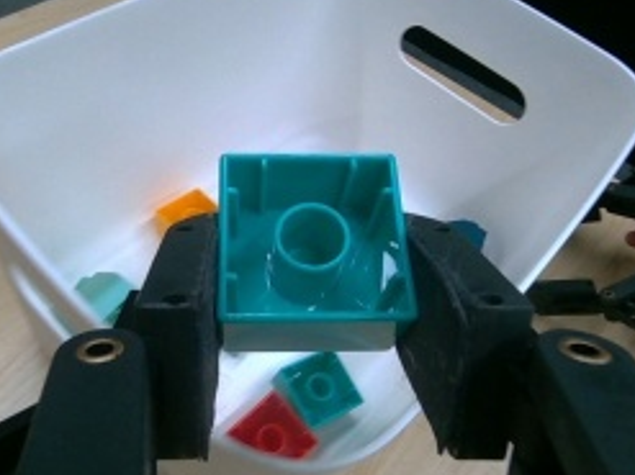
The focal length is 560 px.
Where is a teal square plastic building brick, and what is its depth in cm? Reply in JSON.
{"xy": [314, 383], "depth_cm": 26.9}
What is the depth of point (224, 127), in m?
0.332
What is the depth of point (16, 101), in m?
0.209
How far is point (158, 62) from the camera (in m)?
0.258
